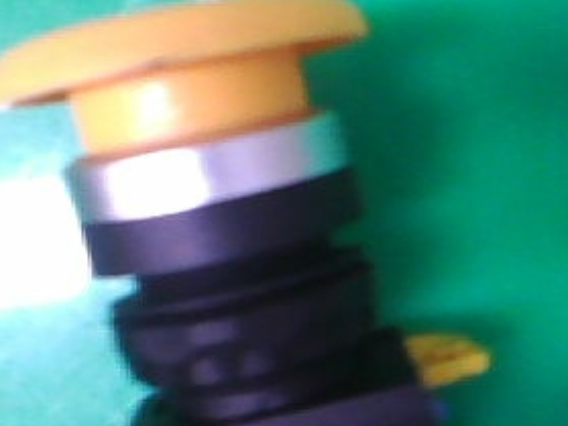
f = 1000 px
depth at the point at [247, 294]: 92 millimeters
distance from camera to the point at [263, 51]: 96 millimeters
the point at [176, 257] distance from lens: 90 millimeters
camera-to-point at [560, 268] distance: 129 millimeters
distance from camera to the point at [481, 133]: 129 millimeters
